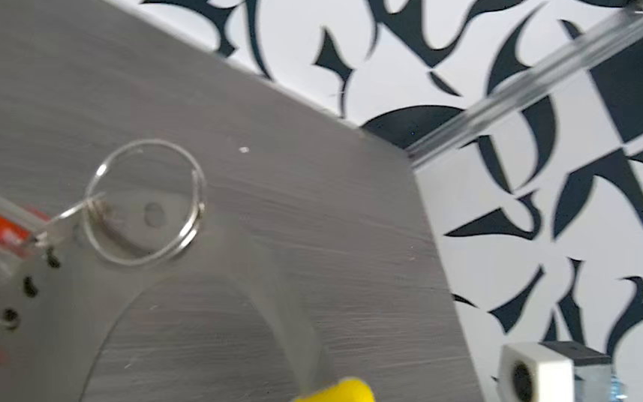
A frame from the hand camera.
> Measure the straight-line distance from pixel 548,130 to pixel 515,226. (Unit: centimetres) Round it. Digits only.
15
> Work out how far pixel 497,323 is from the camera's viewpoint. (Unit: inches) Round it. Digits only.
31
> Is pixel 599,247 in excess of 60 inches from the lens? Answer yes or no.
No.
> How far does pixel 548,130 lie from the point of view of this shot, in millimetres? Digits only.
786
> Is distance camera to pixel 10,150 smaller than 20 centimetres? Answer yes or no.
No.
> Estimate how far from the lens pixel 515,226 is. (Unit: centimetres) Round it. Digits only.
79
